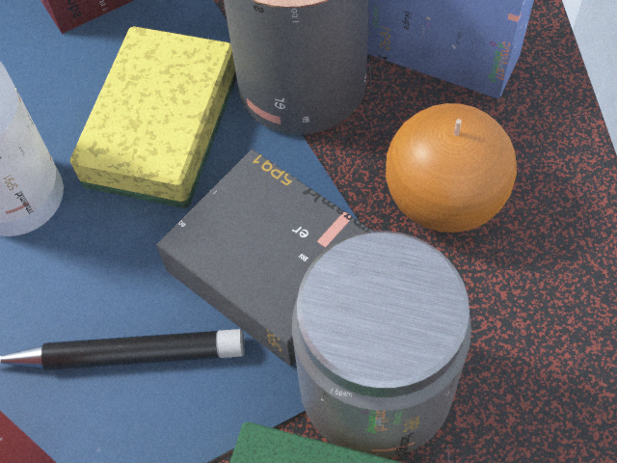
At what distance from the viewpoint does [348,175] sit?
1.629ft

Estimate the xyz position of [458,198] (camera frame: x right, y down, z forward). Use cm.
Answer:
(7.2, -1.6, 43.2)

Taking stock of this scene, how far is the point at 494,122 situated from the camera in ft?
1.465

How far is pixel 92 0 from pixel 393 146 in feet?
0.721

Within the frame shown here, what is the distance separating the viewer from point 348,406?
0.354 metres

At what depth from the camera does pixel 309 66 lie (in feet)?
1.483

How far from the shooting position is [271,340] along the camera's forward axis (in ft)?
1.408

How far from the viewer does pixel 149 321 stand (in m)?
0.456

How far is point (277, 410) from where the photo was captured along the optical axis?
431 millimetres

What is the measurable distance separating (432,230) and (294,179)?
80mm

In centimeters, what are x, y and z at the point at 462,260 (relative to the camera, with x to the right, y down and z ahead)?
(8.0, 1.5, 46.8)

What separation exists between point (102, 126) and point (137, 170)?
0.117ft

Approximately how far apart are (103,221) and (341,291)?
0.184 meters

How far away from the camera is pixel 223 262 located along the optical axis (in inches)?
17.17
